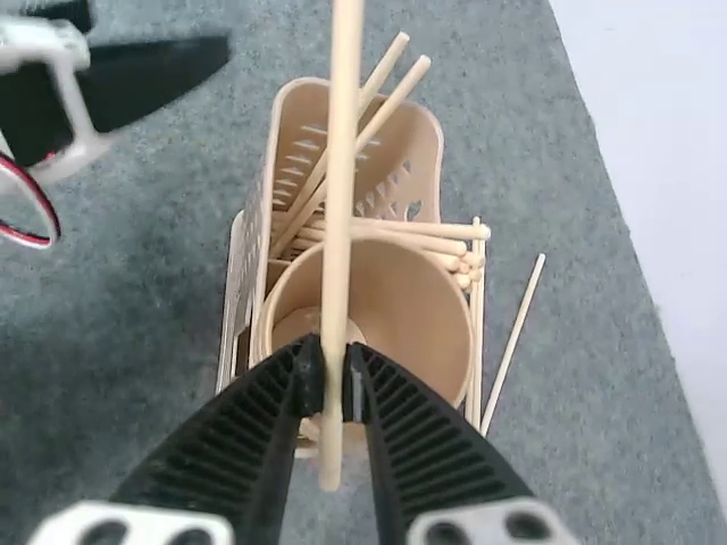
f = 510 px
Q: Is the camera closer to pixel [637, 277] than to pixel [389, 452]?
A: No
